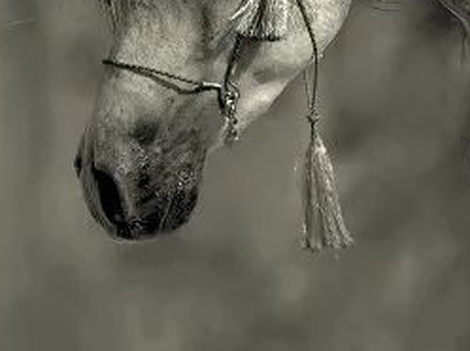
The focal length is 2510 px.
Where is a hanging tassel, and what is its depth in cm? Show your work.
Location: (321, 199)
Opposite edges: (310, 116), (327, 248)
Size in pixels = √((327 - 310)² + (248 - 116)²) = 133 px
Physical size ≈ 15.0 cm
Depth = focal length × physical size / size in pixels = 2510 × 15.0 / 133 = 283.1 cm
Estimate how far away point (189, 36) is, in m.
2.697
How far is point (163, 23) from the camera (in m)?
2.691
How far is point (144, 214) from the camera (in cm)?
273.9
